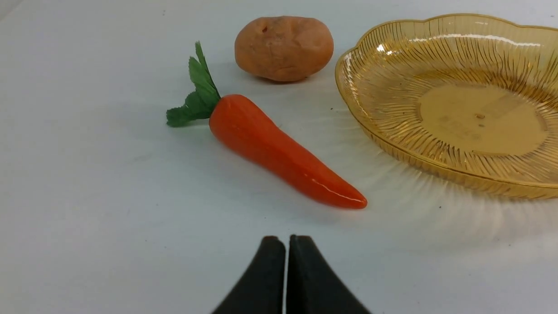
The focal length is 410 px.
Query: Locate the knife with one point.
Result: Knife not found.
Query: When you look at this picture and think about how far things are from the camera, which would you say is nearer, the spot at column 381, row 293 or the potato?
Result: The spot at column 381, row 293.
Query: Straight-line distance, the spot at column 466, row 28 to the spot at column 545, row 12? Give it in cm. A rough figure will do.
Result: ~22 cm.
